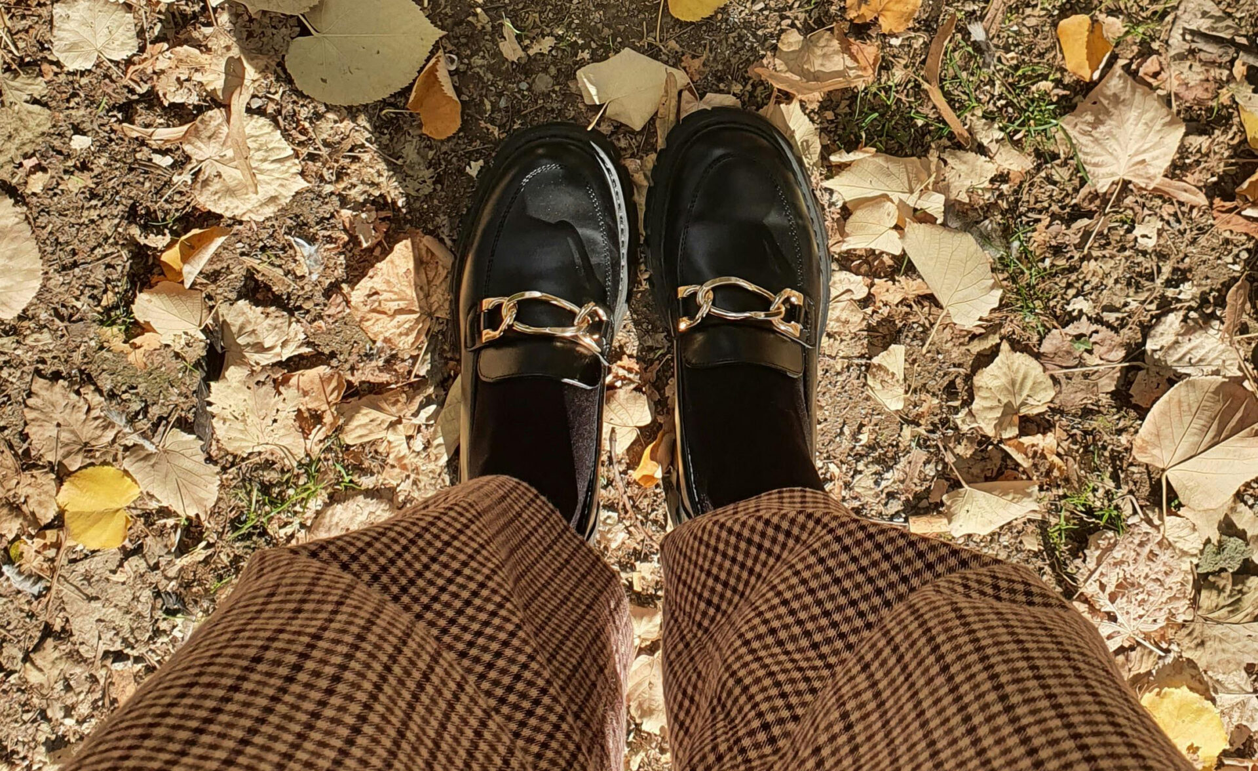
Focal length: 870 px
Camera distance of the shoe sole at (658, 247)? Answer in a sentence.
That's 53.6cm.

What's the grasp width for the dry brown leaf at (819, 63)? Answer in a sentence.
It's about 4.0cm across.

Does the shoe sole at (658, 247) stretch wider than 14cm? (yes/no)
No.

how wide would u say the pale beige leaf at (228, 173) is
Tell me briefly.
7.3cm, roughly.

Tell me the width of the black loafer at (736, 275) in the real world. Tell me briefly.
Around 10.4cm across.

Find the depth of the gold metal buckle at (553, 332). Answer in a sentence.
That's 51.2cm.

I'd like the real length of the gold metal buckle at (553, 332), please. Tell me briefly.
Looks like 7.3cm.

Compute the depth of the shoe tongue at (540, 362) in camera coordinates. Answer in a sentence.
It's roughly 51.0cm from the lens.

